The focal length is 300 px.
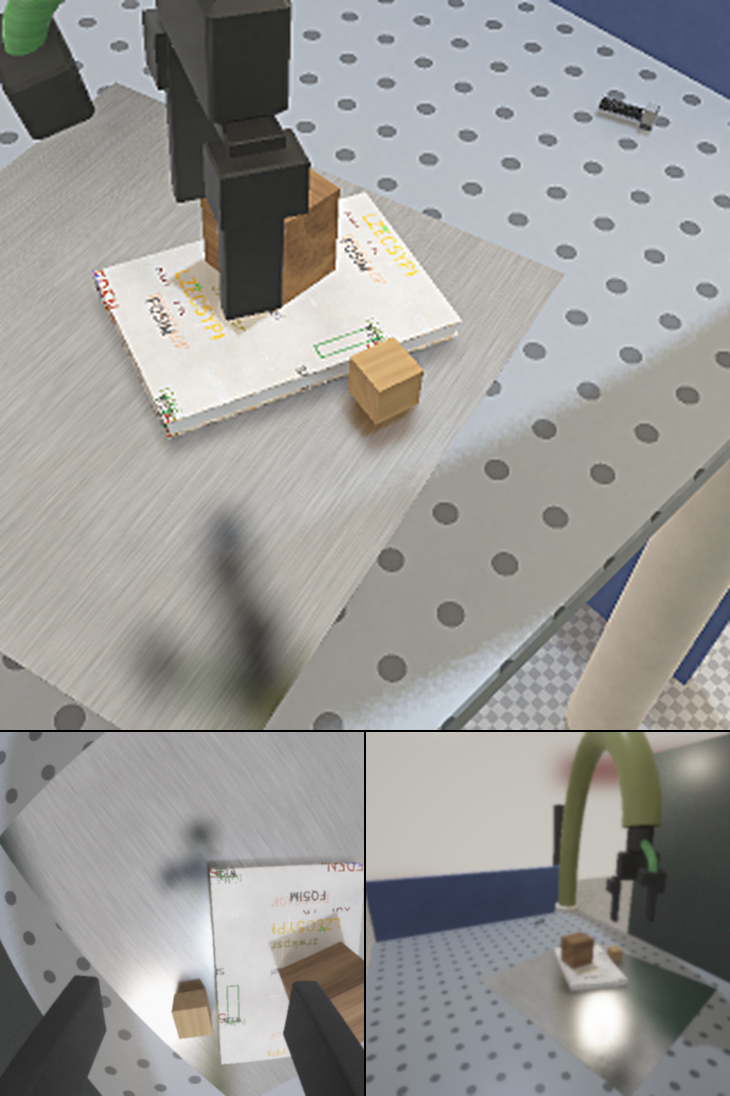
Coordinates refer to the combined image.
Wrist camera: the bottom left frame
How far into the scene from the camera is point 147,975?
239 mm

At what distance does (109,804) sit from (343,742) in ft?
0.606

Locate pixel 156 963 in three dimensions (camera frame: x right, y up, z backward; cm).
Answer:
(-2.1, -3.9, -23.5)

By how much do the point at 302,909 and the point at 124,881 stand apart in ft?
0.431

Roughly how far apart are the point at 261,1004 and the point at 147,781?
0.627 ft

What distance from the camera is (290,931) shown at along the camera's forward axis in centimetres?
20.9

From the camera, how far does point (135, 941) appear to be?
0.760 ft

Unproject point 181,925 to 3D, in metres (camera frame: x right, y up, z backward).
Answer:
(0.000, -0.009, -0.226)

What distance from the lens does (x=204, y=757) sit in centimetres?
19.3

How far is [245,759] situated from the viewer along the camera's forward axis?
0.628 feet

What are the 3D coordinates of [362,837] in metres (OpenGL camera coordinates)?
(0.140, 0.060, -0.199)

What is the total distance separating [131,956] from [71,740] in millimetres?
177

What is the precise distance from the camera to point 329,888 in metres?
0.199

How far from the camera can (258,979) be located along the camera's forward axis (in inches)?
8.70

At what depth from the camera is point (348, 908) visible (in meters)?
0.202

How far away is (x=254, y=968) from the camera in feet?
0.717
